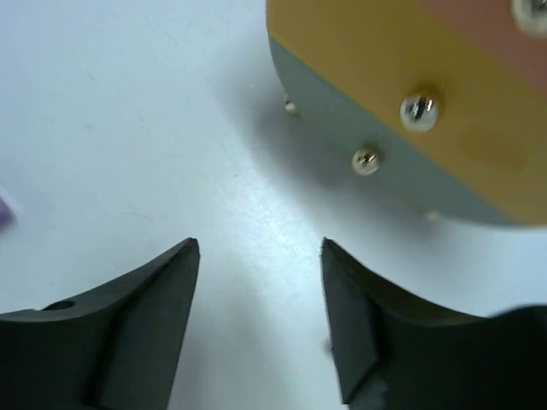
- I'm aiming for the yellow drawer @ (380, 51): left or right from here?
- Right.
- Which way must you shift to be aligned with the small shiny knob @ (419, 111): left or right?
- Right.
- Say the depth of the small shiny knob @ (419, 111). (Unit: m)
- Approx. 0.171 m.
- Suppose you drive the end effector forward by 0.1 m. Would you still come up short of the yellow drawer @ (380, 51)?
- No.
